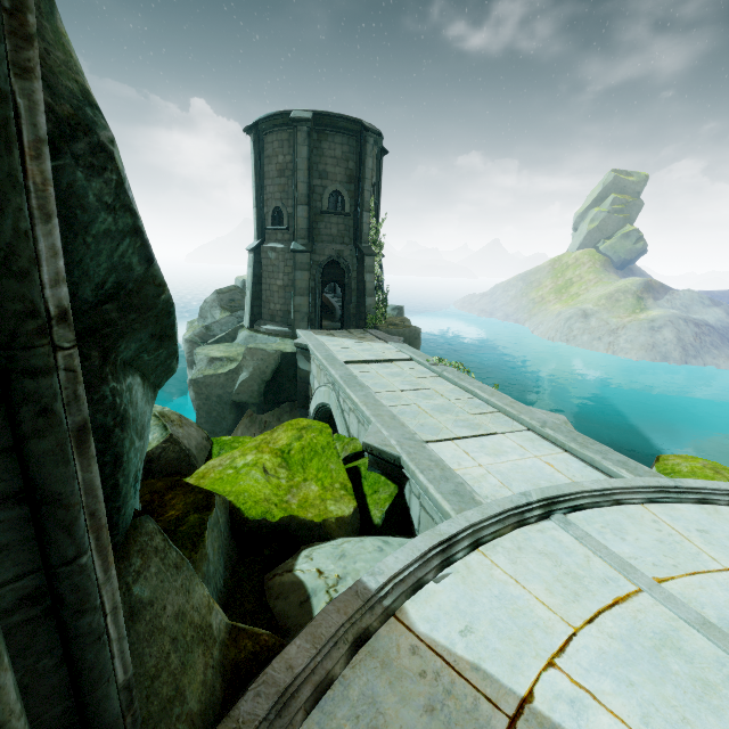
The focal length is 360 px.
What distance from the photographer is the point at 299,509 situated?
5.85 m

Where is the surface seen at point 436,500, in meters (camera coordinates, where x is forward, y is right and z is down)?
(5.44, 1.08, 2.03)

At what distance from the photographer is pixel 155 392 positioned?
3115mm

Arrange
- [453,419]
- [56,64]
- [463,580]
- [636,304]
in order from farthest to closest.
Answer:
[636,304] → [453,419] → [463,580] → [56,64]

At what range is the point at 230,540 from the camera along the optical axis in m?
5.21

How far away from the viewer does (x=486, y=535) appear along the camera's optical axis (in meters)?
4.82

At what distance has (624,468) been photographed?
6.47 meters

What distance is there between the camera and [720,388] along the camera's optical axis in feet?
110

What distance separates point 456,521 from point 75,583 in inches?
170

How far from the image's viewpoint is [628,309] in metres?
44.3

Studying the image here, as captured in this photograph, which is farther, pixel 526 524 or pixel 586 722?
pixel 526 524

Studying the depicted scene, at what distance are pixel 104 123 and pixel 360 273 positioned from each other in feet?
57.7

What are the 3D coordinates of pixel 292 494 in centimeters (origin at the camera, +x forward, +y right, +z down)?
(624, -124, 223)

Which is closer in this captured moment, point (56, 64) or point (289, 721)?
point (56, 64)

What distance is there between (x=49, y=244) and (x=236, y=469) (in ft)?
18.4

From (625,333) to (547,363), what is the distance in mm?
8547

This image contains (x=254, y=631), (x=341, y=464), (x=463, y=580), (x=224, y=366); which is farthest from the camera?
(x=224, y=366)

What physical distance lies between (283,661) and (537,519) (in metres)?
3.81

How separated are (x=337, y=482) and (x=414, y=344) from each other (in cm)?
1346

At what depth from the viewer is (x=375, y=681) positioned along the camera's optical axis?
10.3 ft

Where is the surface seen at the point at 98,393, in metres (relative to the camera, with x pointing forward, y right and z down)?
(2.17, -1.58, 0.17)

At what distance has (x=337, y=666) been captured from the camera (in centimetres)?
319

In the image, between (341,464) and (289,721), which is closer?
(289,721)
